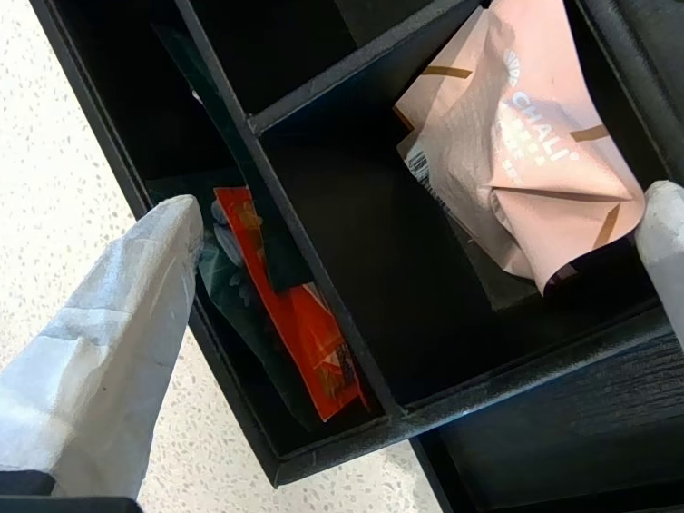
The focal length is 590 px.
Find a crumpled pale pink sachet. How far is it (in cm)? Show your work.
Pixel: (530, 158)
Opposite edges: (463, 42), (609, 243)
Size in the image = sqrt((609 - 463)^2 + (243 - 42)^2) = 248 px
Physical size: about 5.7 cm
Depth = focal length * physical size / size in the image = 590 * 5.7 / 248 = 13.6 cm
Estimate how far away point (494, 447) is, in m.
0.218
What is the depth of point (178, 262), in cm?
12.0
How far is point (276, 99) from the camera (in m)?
0.155
